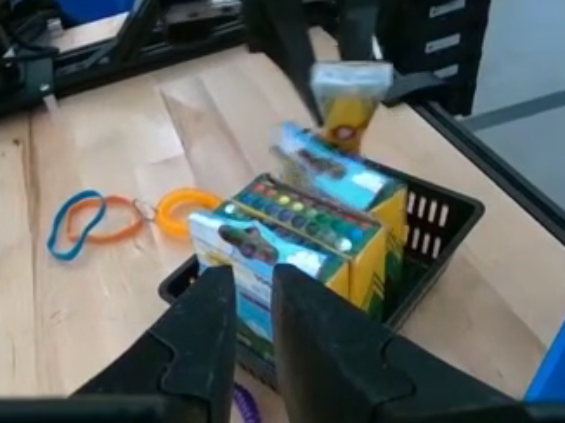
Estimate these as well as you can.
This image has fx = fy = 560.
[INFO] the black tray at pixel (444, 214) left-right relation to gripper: Right.
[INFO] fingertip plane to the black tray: 20.5 cm.
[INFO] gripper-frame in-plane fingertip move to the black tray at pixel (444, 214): 12.8 cm to the right / 6.5 cm down.
